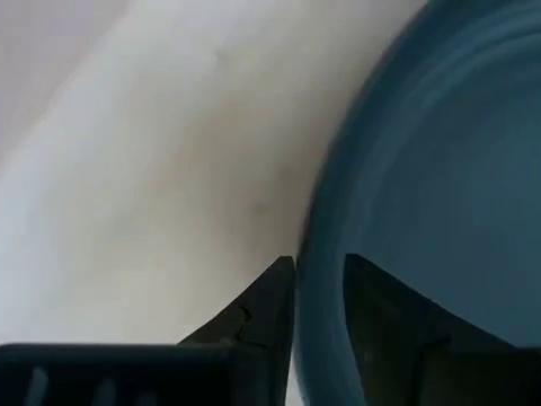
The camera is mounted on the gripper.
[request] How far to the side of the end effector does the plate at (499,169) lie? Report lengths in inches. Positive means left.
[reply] -3.2
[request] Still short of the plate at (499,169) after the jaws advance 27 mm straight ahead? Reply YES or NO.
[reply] YES
